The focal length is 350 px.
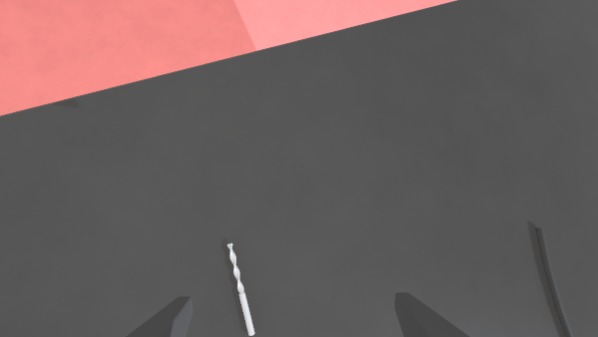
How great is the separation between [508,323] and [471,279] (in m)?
0.053

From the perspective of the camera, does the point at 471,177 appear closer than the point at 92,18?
Yes

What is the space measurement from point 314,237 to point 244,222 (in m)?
0.058

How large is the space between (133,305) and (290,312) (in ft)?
0.364

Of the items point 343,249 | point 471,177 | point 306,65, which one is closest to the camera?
point 343,249

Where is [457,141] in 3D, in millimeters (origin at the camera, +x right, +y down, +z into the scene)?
(161, -27, 350)

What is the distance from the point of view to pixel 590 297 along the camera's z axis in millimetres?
350

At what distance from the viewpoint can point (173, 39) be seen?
3.436 ft

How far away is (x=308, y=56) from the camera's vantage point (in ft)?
1.068

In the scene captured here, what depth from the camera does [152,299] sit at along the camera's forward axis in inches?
9.56

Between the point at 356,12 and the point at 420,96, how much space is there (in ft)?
3.430

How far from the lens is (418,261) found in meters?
0.306

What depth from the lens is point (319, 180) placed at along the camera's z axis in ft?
0.980

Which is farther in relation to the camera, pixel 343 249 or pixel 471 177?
pixel 471 177

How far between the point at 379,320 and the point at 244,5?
3.643 ft

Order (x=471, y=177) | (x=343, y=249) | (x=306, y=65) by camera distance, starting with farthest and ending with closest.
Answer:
(x=471, y=177), (x=306, y=65), (x=343, y=249)

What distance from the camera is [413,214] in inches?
12.44

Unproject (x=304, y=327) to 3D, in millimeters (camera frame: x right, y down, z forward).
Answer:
(4, 121, 266)

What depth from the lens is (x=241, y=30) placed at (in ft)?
3.669

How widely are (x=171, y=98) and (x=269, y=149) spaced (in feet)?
0.290

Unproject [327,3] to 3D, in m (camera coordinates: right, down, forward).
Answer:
(0.101, -0.589, 1.240)

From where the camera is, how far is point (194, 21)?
1080mm
